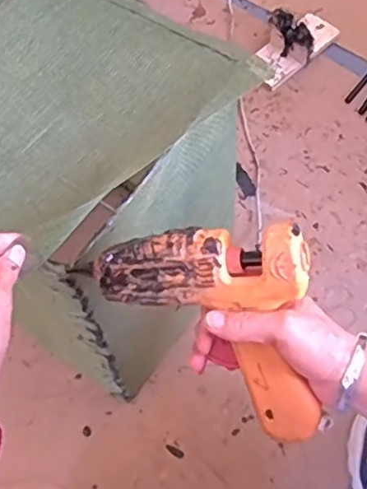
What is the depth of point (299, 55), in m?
1.13
